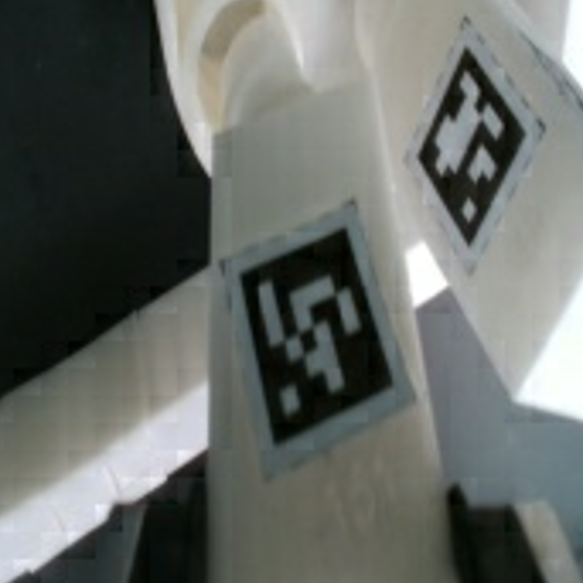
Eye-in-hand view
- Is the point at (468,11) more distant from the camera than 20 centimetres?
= No
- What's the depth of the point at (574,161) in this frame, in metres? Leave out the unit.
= 0.118
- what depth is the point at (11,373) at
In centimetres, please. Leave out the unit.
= 20.1
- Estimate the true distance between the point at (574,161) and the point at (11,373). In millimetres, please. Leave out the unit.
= 188
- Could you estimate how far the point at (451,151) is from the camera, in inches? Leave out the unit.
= 5.4
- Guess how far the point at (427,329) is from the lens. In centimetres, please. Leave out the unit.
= 27.4
